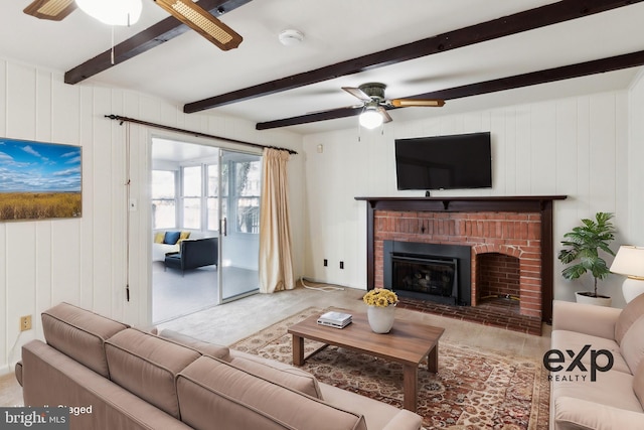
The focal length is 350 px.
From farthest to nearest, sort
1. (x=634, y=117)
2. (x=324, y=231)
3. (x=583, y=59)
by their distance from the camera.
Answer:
1. (x=324, y=231)
2. (x=634, y=117)
3. (x=583, y=59)

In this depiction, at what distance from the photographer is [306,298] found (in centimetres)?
480

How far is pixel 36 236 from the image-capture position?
9.50 ft

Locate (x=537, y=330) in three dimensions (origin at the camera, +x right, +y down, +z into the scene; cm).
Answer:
(220, 118, 357)

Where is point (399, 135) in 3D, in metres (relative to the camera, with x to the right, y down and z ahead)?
(1.08, -1.10, 4.84)

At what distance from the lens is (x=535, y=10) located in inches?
79.8

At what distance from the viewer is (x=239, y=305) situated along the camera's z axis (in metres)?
4.50

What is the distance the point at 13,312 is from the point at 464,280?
4519mm

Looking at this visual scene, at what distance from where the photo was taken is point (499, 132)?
13.7 ft

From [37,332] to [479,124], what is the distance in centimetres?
499

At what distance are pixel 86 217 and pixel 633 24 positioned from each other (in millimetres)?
4449

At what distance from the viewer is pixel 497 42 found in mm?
2494

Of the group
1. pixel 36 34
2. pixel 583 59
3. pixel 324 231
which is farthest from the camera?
pixel 324 231

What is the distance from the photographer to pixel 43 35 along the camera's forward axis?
2.36 m

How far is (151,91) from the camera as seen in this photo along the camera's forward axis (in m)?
3.54

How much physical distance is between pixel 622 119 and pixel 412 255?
8.73 ft

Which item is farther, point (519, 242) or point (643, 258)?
point (519, 242)

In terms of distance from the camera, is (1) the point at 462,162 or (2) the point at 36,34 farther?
(1) the point at 462,162

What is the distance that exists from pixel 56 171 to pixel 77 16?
1.42m

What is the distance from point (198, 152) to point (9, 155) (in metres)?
4.19

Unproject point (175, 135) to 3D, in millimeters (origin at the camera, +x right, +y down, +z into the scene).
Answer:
(-1646, -894, 3932)

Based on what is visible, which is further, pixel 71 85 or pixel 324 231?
pixel 324 231

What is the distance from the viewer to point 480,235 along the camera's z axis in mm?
4289
